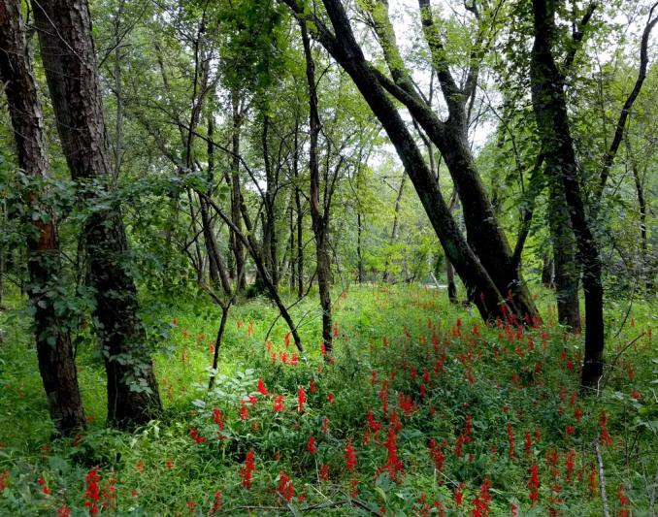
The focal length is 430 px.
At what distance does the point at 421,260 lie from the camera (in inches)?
675

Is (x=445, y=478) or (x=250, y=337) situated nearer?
(x=445, y=478)

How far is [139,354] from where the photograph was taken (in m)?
3.91

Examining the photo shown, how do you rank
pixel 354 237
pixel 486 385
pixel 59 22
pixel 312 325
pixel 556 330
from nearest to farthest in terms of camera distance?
pixel 59 22 → pixel 486 385 → pixel 556 330 → pixel 312 325 → pixel 354 237

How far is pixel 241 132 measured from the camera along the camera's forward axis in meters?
9.94

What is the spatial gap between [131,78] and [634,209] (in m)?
11.0

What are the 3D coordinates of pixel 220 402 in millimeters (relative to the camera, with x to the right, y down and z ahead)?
(-1139, 1512, 4500)

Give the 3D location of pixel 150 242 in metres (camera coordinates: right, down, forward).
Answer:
(-1.63, -0.14, 3.90)

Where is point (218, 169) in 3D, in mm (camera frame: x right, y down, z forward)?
(-951, -771, 3689)

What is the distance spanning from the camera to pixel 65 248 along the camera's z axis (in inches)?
151

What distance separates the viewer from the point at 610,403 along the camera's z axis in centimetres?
439

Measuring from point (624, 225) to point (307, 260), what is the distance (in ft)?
36.9

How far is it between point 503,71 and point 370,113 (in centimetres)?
665

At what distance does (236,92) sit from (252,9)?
1.58 meters

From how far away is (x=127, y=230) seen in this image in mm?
5234

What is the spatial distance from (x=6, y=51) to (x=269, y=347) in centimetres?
441

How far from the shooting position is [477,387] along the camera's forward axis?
472 centimetres

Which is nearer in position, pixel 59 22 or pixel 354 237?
pixel 59 22

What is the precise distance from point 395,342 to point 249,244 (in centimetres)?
276

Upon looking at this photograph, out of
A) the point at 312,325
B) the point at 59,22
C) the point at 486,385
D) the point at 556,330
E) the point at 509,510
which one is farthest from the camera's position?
the point at 312,325

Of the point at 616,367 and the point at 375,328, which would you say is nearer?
the point at 616,367

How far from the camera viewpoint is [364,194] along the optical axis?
42.6ft

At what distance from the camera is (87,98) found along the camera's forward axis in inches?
160
